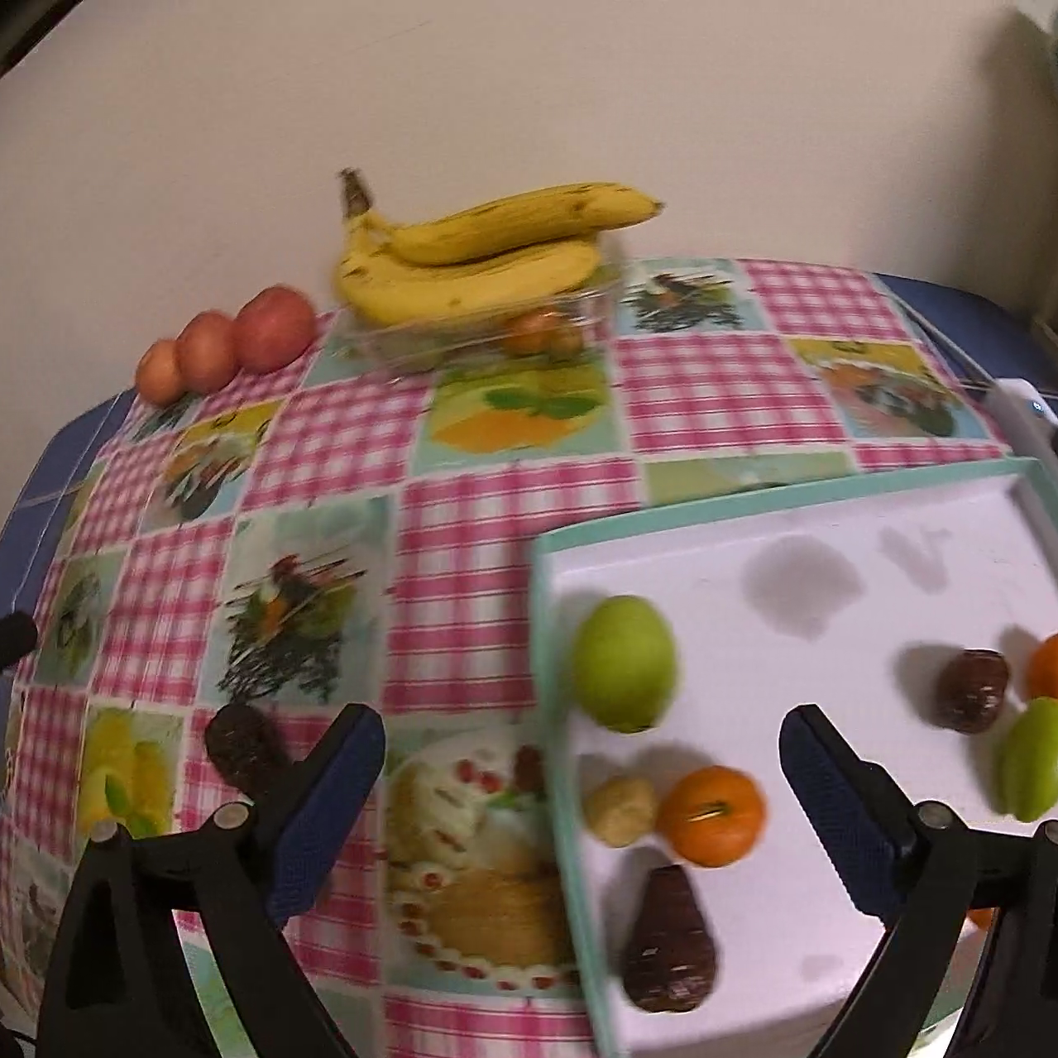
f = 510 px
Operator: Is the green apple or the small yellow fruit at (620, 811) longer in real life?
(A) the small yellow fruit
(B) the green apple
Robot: B
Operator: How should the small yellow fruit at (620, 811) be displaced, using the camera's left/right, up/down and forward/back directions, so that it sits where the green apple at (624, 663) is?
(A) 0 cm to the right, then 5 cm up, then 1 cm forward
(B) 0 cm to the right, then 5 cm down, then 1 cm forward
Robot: A
